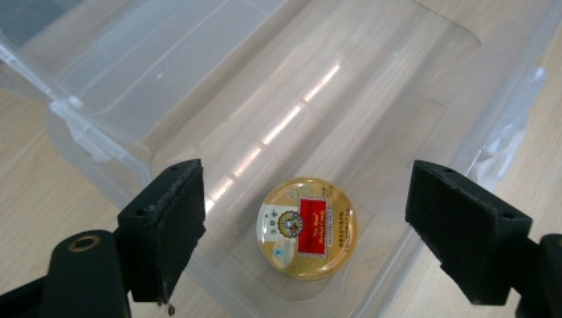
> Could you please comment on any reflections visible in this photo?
A broken line of bright reflections shows on the bottom of the clear container.
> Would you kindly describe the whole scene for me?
An open, clear plastic container sits on a light wood-grain surface, with a gold item bearing a red label inside it. Two black gripper fingers reach in from the lower left and right of the view.
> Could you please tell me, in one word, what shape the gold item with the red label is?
Round
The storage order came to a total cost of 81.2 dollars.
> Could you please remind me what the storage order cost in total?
81.2 dollars
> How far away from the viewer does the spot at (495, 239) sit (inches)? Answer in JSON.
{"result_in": 2.6}
